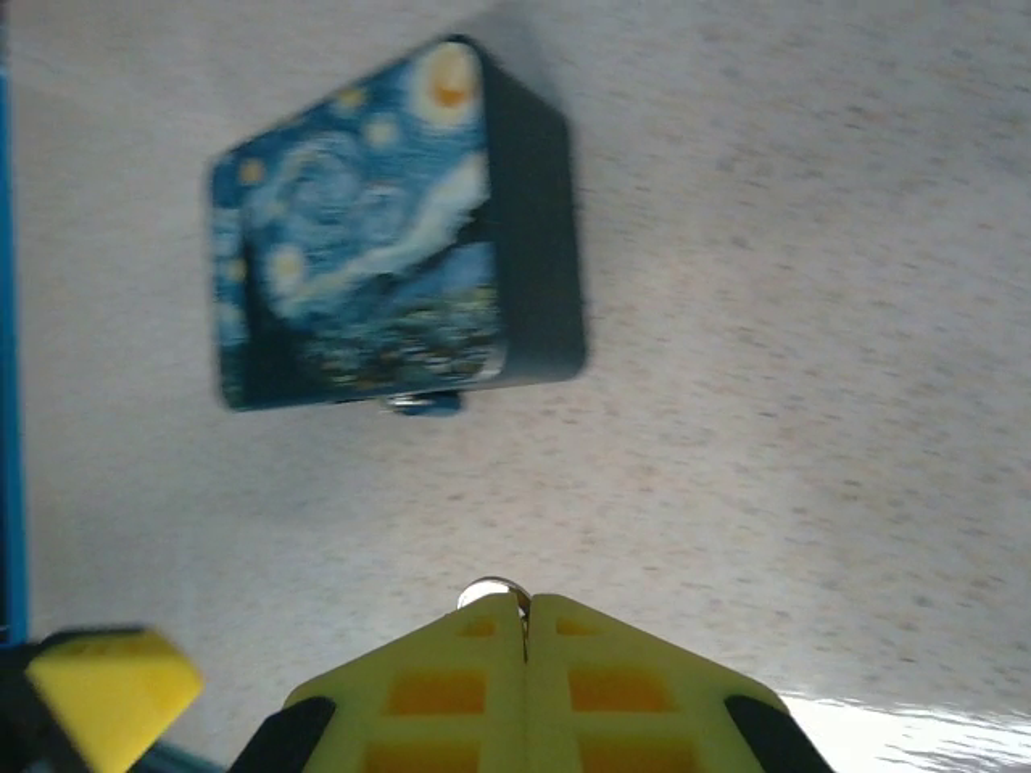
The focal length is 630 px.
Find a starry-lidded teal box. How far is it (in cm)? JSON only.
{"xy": [395, 224], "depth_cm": 24.5}
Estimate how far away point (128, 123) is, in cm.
51.2
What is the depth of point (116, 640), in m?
0.244
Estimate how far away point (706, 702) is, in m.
0.062
